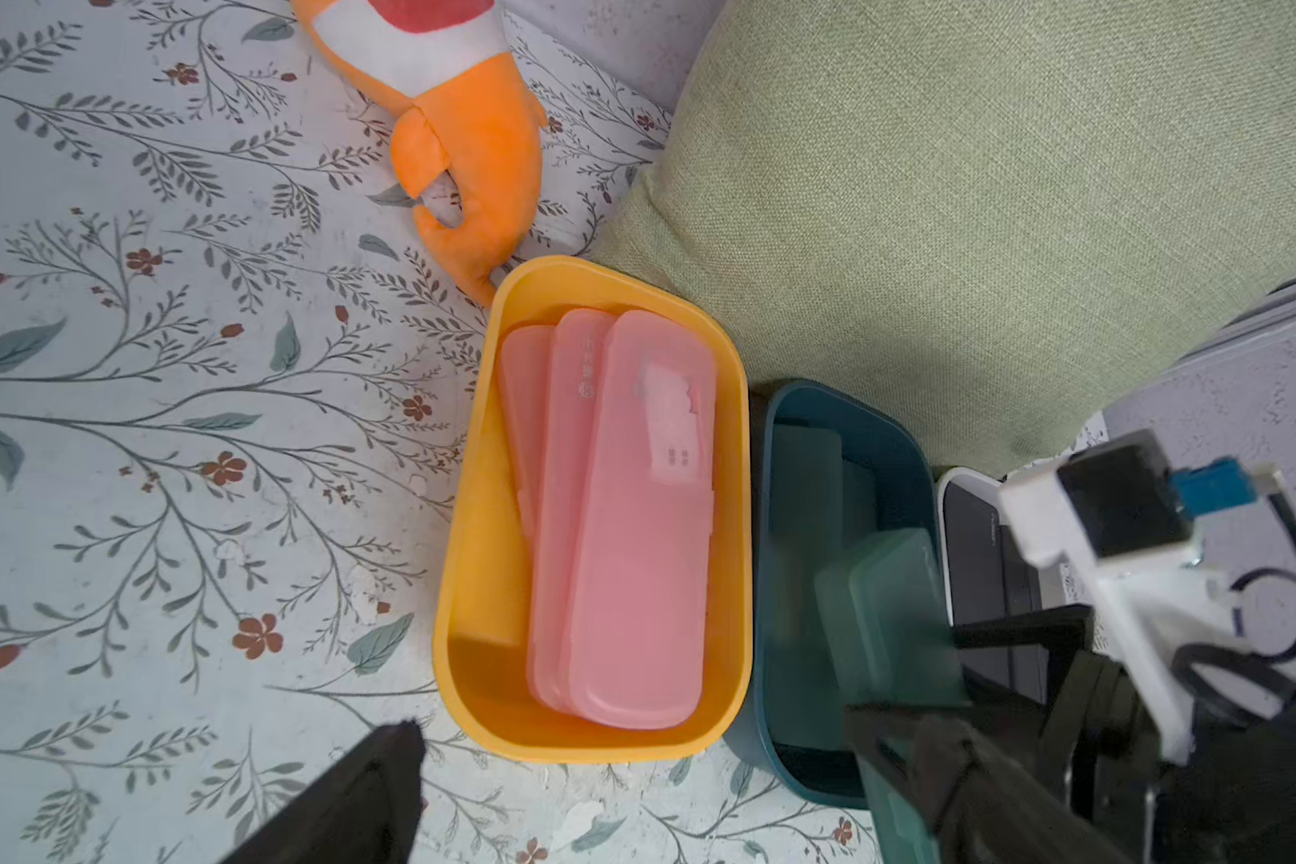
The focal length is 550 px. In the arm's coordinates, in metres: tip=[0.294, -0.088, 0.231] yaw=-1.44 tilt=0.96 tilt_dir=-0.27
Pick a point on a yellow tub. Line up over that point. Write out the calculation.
Yellow tub: pixel (481, 622)
Going straight down, the gripper lands at: (486, 709)
Error right in the image ≈ 0.002 m
Error up in the image ≈ 0.038 m
Image right, in the arm's axes = (cos(yaw), sin(yaw)) = (cos(-1.44), sin(-1.44)) = (0.130, -0.991)
Image up, in the arm's axes = (-sin(yaw), cos(yaw)) = (0.991, 0.130)
Move = error right · image right + error up · image up = 0.002 · (0.130, -0.991) + 0.038 · (0.991, 0.130) = (0.038, 0.003) m
Goal = tip + move = (0.294, -0.088) + (0.038, 0.003) = (0.332, -0.085) m
Distance to move = √(0.038² + 0.003²) = 0.038 m
Already lined up (within 0.02 m)? 0.038 ≥ 0.02, so no
